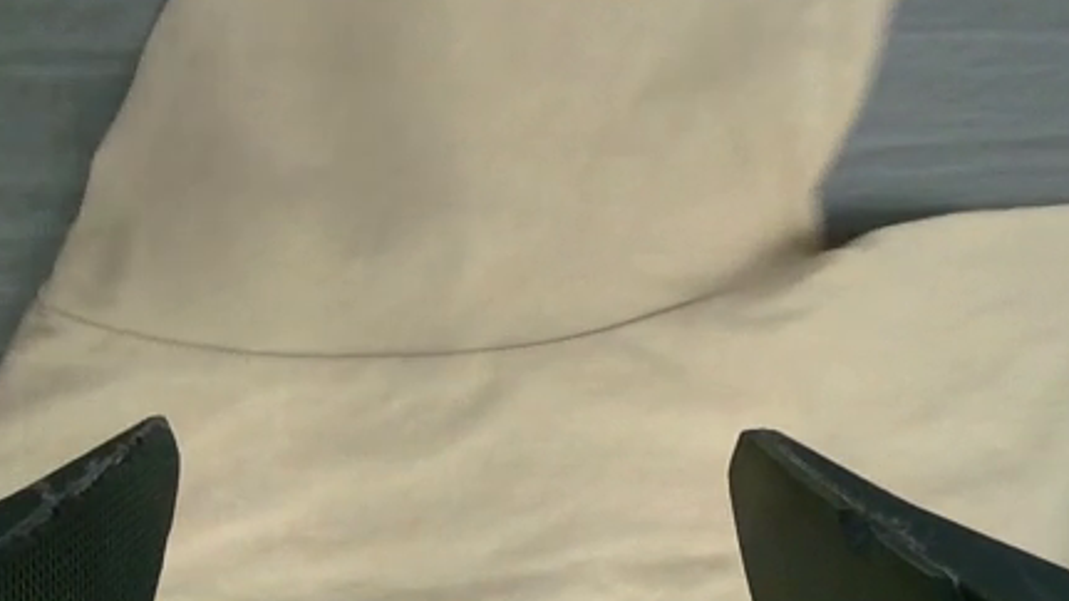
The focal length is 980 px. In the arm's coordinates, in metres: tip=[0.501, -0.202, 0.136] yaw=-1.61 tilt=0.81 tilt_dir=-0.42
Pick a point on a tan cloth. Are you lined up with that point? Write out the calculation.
Tan cloth: pixel (445, 232)
Going straight down, the gripper lands at: (302, 336)
Gap right in the picture ≈ 0.039 m
Gap up in the picture ≈ 0.027 m
Picture right, in the arm's axes = (cos(yaw), sin(yaw)) = (cos(-1.61), sin(-1.61)) = (-0.039, -0.999)
Picture up, in the arm's axes = (-sin(yaw), cos(yaw)) = (0.999, -0.039)
Move = gap right · picture right + gap up · picture up = 0.039 · (-0.039, -0.999) + 0.027 · (0.999, -0.039) = (0.025, -0.040) m
New position = tip + move = (0.501, -0.202) + (0.025, -0.040) = (0.526, -0.242) m
Length of the move = √(0.025² + (-0.040)²) = 0.047 m
Lined up (within 0.02 m)? 0.047 ≥ 0.02, so no
